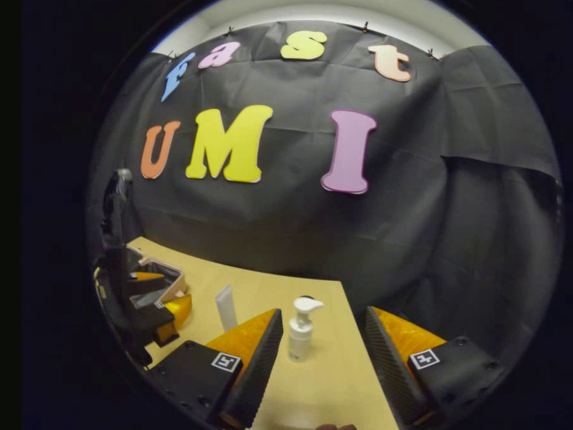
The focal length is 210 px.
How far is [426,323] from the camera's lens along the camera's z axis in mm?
643

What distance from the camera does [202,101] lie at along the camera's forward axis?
0.74m

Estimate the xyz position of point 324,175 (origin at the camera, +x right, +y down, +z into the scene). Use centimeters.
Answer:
(13.2, -16.2, 72.3)

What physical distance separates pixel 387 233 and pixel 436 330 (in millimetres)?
560

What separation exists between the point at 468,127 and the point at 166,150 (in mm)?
1329

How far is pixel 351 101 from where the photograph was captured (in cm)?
66.1

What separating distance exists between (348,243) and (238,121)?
704 mm

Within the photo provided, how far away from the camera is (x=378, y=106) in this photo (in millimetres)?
648

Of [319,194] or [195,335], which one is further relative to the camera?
[319,194]

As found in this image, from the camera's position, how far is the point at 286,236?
0.80m

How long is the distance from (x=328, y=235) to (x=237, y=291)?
16.25 inches

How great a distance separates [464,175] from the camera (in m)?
0.60

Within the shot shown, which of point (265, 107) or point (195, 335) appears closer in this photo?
point (195, 335)

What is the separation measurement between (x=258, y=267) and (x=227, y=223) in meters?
0.24

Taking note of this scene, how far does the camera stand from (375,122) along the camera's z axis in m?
0.66

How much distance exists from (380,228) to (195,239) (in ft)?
2.55

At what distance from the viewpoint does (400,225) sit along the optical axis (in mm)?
733

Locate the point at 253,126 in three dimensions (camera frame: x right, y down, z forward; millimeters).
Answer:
(-139, -389, 727)

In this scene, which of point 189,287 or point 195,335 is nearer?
point 195,335

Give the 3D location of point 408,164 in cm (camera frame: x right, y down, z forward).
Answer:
(46.7, -24.2, 69.5)

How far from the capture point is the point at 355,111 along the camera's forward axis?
663 mm

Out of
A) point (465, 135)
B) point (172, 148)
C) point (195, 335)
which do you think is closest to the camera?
point (195, 335)

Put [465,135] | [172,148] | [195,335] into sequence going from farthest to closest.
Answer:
[172,148] → [465,135] → [195,335]
